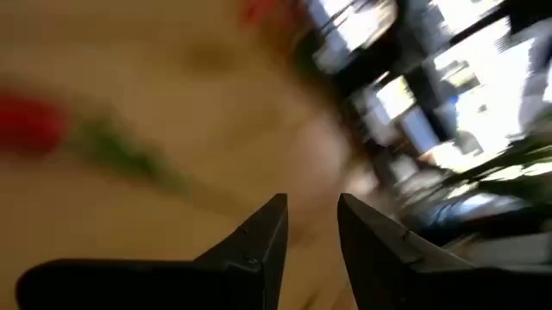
1. Depth reading at the surface at (353, 139) (centimetres)?
55.6 cm
2. Depth reading at the surface at (376, 167) (centimetres)?
58.3 cm
3. Depth reading at the surface at (118, 21) (centimetres)?
28.7 cm
